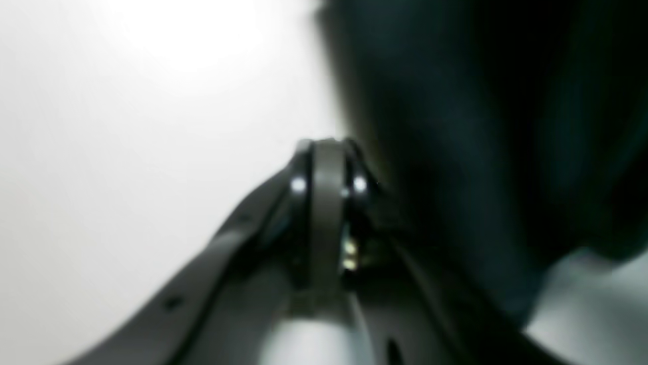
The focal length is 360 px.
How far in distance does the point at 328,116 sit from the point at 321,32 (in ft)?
0.088

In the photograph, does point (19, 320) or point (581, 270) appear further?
point (581, 270)

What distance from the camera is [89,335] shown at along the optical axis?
0.101 meters

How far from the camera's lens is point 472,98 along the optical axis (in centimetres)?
13.3

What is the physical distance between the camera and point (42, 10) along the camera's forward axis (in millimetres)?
96

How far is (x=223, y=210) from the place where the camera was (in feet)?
0.362

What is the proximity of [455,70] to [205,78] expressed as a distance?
8.6 cm

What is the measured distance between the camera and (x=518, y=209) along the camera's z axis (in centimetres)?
13.9

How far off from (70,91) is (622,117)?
0.190 metres

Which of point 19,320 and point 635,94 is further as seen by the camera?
point 635,94

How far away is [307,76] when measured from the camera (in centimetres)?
11.7

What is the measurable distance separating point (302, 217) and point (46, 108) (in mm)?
75

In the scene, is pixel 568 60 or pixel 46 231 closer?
pixel 46 231

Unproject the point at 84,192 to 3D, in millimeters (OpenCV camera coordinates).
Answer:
(-67, 3, 100)

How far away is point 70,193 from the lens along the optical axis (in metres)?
0.099

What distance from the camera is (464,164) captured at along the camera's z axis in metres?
0.133

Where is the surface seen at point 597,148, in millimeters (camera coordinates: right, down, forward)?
(107, -13, 142)

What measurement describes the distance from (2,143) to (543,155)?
17.6 centimetres

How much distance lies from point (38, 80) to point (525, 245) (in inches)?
6.64

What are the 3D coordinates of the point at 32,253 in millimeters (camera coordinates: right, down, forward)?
(-80, 20, 98)

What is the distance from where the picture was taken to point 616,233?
148 millimetres
